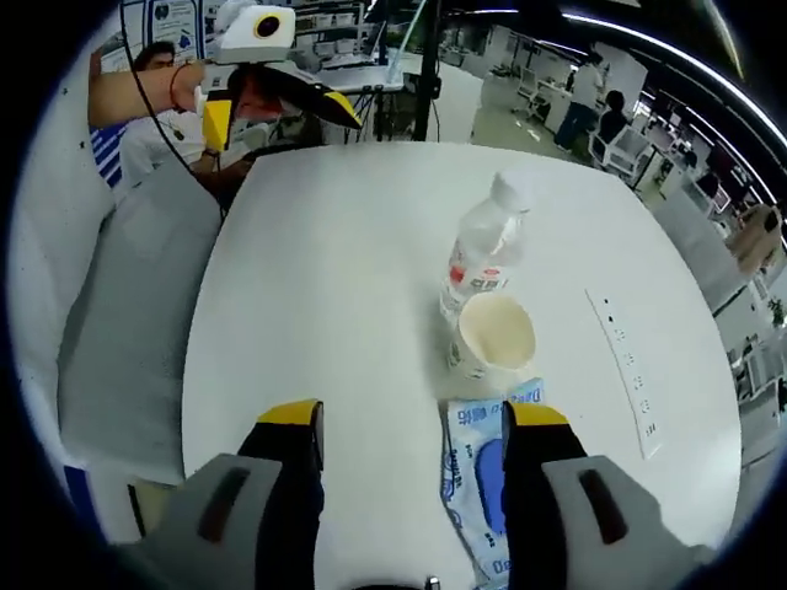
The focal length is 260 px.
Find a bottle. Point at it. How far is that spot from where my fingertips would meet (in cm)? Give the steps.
Where the fingertips would meet: pixel (429, 391), depth ≈ 12.8 cm
Bottle: pixel (490, 240), depth ≈ 18.7 cm
Ahead = object depth − fingertip depth = 18.7 − 12.8 = 5.9 cm
Right of the fingertips ≈ 5.1 cm
Down from the fingertips ≈ -8.9 cm
Distance = √(ahead² + right² + down²) = √(5.9² + 5.1² + (-8.9)²) = 11.8 cm
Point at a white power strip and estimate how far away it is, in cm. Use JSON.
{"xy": [610, 320], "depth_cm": 31.0}
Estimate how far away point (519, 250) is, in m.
0.193
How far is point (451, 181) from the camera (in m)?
0.461
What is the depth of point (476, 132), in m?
2.600
